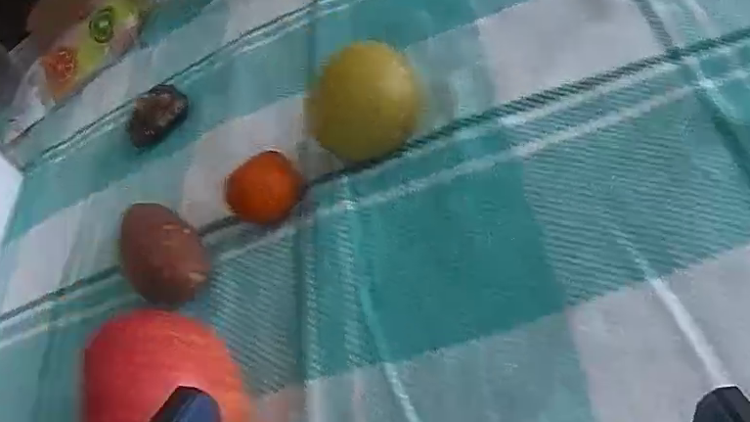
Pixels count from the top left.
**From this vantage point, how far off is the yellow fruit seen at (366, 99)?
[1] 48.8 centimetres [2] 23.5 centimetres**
[2] 23.5 centimetres

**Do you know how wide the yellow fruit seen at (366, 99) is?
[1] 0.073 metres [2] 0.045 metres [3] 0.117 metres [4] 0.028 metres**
[2] 0.045 metres

